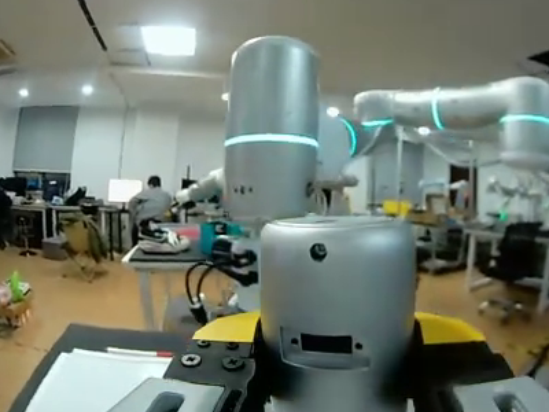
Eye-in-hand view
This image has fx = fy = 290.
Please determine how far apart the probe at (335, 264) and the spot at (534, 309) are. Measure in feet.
The estimated distance from the spot at (534, 309) to the probe at (335, 264) is 10.2 feet.
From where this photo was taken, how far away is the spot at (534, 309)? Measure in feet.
The camera sees the spot at (534, 309) at a depth of 5.9 feet.
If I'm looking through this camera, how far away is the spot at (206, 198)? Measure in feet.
The range from the camera to the spot at (206, 198) is 5.0 feet.
